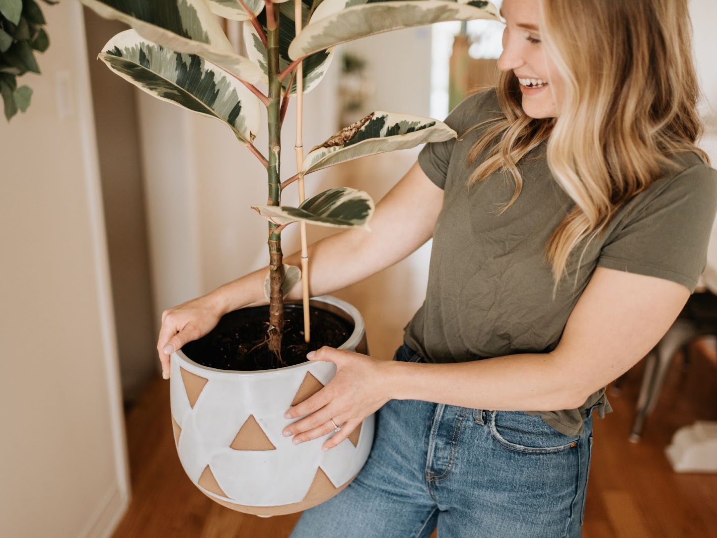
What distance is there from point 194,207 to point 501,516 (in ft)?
6.32

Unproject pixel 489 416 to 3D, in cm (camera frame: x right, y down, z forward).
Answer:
(21, 23, 101)

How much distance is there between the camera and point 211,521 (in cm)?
197

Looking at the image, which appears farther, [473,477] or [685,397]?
[685,397]

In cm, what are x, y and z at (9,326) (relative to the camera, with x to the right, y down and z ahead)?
(-74, 12, 137)

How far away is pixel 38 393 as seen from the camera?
1496mm

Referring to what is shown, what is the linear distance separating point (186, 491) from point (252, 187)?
6.50 feet

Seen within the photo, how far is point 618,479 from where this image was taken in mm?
2243

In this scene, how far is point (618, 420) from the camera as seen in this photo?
2572 mm

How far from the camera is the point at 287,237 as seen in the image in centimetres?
437

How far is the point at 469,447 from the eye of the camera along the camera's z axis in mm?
1015

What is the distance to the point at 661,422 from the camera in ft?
8.48

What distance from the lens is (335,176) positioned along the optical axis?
597 cm

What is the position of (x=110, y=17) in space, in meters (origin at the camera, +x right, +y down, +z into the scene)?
(-0.21, -0.22, 0.55)

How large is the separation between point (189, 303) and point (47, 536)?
98cm

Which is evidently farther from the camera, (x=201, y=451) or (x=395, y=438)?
(x=395, y=438)

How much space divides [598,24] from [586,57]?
0.14ft

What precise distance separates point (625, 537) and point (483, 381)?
4.73ft

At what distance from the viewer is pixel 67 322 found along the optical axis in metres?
1.60

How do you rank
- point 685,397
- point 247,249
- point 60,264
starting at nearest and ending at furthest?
point 60,264 < point 685,397 < point 247,249

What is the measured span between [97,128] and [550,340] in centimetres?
176

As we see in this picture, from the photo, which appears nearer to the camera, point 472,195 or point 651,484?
point 472,195

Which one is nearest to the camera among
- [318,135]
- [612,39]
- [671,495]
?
[612,39]
